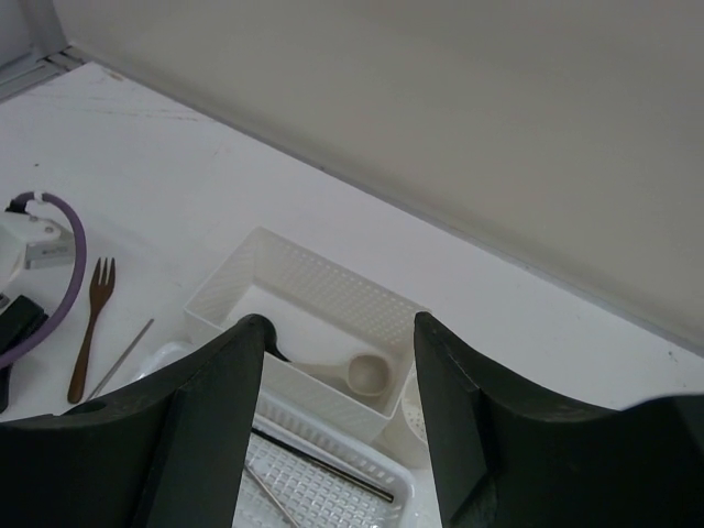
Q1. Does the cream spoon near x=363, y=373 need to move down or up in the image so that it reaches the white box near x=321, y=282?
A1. up

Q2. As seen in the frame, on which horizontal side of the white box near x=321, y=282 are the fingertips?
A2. right

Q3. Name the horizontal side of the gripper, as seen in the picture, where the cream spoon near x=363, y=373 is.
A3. right

